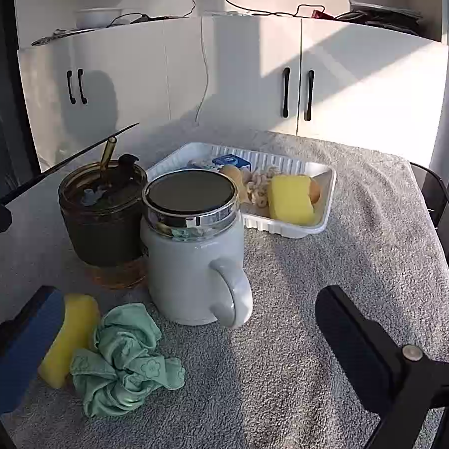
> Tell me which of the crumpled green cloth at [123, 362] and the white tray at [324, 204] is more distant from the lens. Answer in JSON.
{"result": "white tray"}
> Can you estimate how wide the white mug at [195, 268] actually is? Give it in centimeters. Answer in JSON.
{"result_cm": 7.9}
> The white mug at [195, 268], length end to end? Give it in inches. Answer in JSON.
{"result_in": 5.6}
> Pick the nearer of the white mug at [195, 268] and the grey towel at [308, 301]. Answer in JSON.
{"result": "white mug"}
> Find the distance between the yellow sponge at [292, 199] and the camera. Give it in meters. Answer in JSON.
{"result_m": 0.369}
